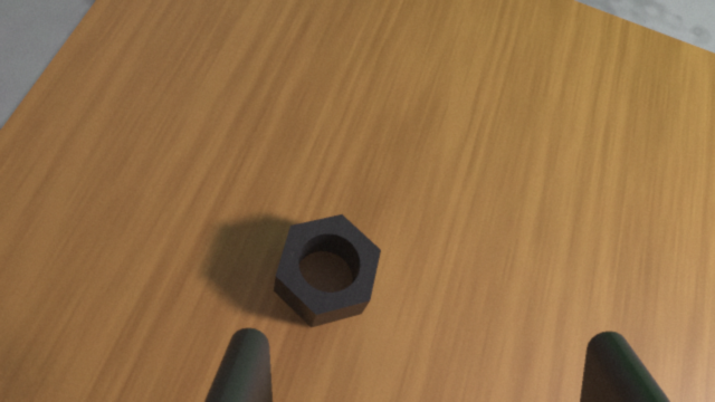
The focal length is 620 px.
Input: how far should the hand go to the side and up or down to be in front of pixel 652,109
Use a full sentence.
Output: The horizontal and vertical correction to target pixel 652,109 is 4.6 inches to the right and 0.9 inches up.
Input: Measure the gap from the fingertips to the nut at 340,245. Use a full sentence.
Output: Measured at the fingertips, my distance to the nut at 340,245 is 3.8 inches.
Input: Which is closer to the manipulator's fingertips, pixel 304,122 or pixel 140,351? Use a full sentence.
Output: Among pixel 304,122 and pixel 140,351, the end effector's fingertips are closer to pixel 140,351.
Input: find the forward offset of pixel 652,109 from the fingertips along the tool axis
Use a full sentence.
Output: Depth-wise, along the approach, pixel 652,109 lies in front of the fingers by 7.0 inches.
